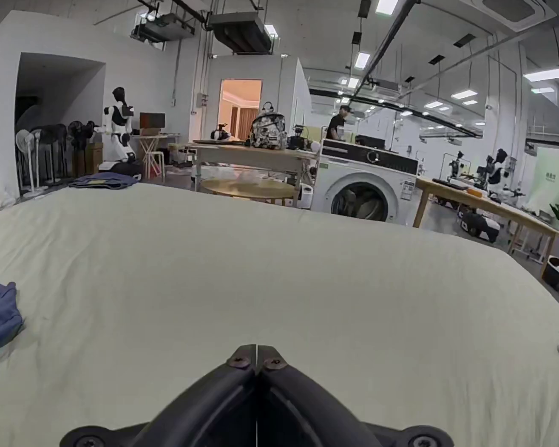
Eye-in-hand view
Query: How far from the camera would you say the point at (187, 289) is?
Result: 359 mm
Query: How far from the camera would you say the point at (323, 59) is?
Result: 7008 mm
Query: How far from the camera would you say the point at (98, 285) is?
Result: 311 mm
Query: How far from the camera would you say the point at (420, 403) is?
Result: 208 mm
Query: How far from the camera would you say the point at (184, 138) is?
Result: 5558 mm
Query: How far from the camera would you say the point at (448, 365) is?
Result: 262 mm
